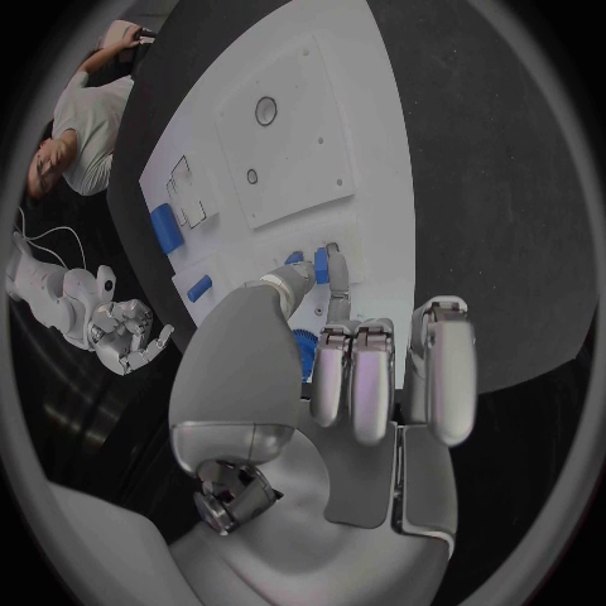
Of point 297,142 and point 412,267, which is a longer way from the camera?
point 412,267
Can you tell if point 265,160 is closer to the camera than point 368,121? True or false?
false
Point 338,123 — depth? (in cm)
10.2 cm
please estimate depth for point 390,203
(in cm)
12.2 cm
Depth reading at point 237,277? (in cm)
21.8 cm
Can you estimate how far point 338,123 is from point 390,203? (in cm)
6.6 cm
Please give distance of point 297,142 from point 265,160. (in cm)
3.2 cm
